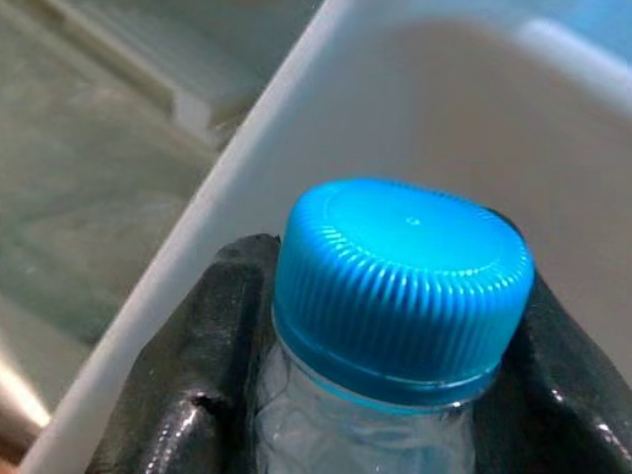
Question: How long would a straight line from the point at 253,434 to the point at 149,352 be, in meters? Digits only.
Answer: 0.018

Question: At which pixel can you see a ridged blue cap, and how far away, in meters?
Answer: 406,285, 0.056 meters

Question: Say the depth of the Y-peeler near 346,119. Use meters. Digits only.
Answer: no Y-peeler in this image

